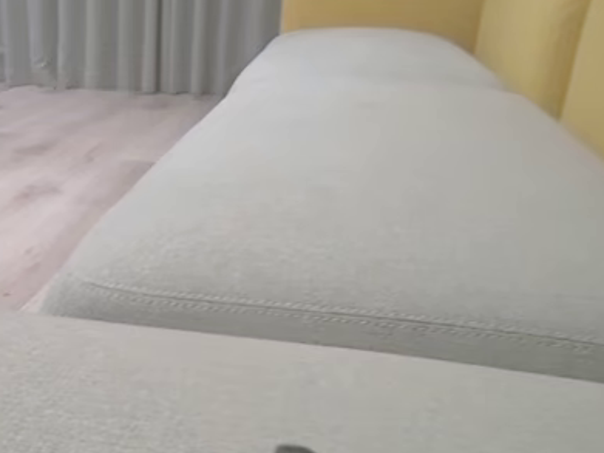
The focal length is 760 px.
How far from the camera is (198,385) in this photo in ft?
1.106

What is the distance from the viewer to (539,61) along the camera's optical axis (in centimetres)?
169.8

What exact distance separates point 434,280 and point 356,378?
0.780 ft

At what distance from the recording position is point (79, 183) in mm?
2143

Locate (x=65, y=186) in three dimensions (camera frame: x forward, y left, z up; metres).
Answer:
(2.103, 0.642, 0.125)

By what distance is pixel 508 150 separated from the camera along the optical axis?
3.196ft

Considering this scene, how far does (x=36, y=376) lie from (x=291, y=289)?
277mm

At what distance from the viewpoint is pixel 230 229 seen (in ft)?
2.117

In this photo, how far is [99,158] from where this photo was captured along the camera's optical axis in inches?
94.94

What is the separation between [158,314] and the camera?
0.565 metres

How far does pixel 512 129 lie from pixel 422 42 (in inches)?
47.16

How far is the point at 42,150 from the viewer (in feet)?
8.188

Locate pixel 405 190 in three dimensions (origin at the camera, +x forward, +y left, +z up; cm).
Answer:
(74.5, -8.7, 2.7)

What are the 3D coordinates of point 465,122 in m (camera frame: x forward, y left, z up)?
(1.125, -0.202, 0.125)

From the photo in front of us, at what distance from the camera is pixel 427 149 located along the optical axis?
92.7cm
